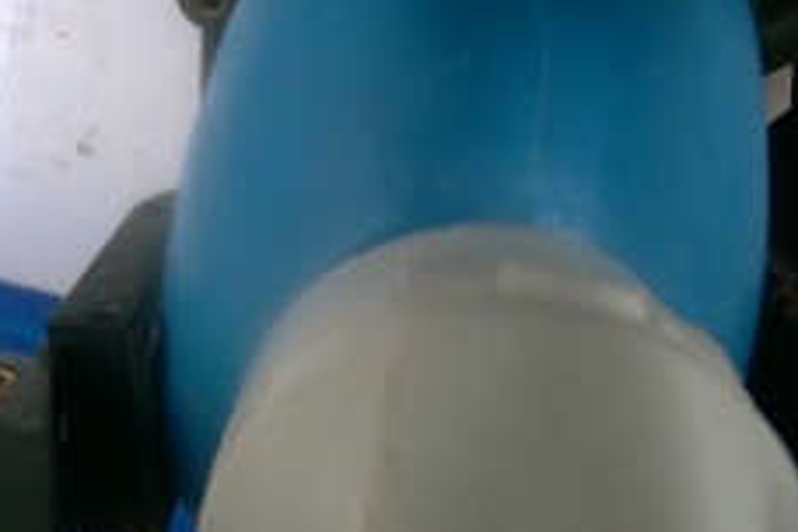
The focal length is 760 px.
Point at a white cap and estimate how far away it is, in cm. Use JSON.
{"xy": [495, 453], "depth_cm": 4.9}
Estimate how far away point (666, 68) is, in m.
0.07
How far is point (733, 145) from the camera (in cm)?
7.0
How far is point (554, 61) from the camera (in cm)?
6.5
